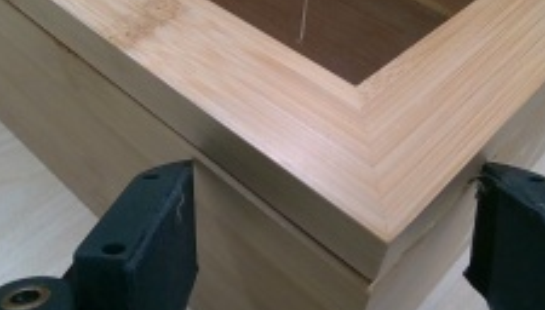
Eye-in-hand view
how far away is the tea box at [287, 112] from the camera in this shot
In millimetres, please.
89 millimetres

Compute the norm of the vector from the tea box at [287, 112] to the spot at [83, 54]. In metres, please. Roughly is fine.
0.04 metres

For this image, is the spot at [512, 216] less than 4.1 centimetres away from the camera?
no

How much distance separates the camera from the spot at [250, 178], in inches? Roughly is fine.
4 inches

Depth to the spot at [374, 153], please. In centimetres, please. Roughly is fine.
8 centimetres

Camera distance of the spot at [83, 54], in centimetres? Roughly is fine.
10 centimetres

